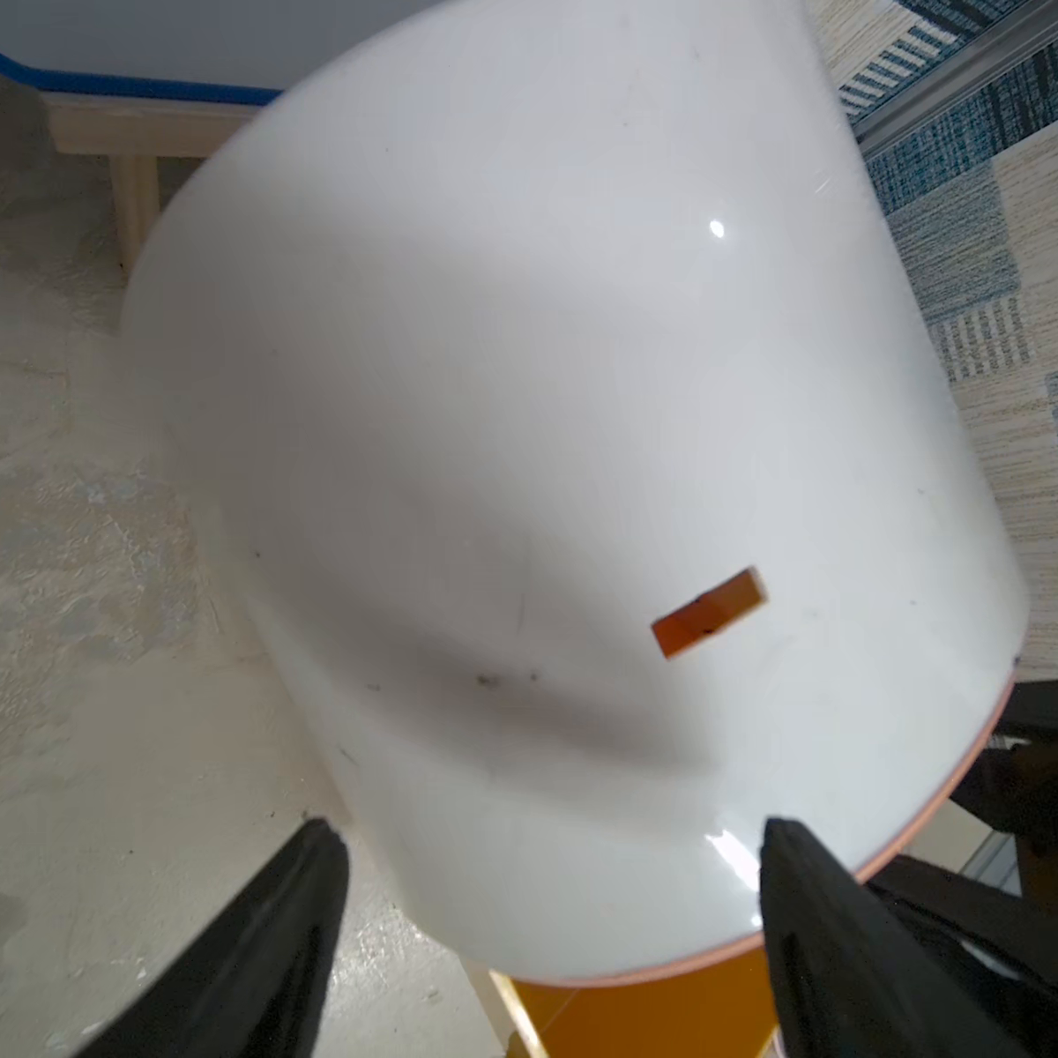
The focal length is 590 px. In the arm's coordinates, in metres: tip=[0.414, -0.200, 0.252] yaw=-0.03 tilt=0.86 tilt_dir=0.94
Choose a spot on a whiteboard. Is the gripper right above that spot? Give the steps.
Whiteboard: pixel (166, 49)
Where the gripper would land: (501, 817)
Error right in the image ~ -0.079 m
Error up in the image ~ 0.215 m
Image right, in the arm's axes = (cos(yaw), sin(yaw)) = (cos(-0.03), sin(-0.03)) = (1.000, -0.030)
Image up, in the arm's axes = (-sin(yaw), cos(yaw)) = (0.030, 1.000)
Move = error right * image right + error up * image up = -0.079 * (1.000, -0.030) + 0.215 * (0.030, 1.000) = (-0.073, 0.217) m
Goal = tip + move = (0.414, -0.200) + (-0.073, 0.217) = (0.341, 0.017) m
Distance to move = sqrt((-0.073)**2 + 0.217**2) = 0.229 m
Lined up (within 0.02 m)? 0.229 >= 0.02, so no
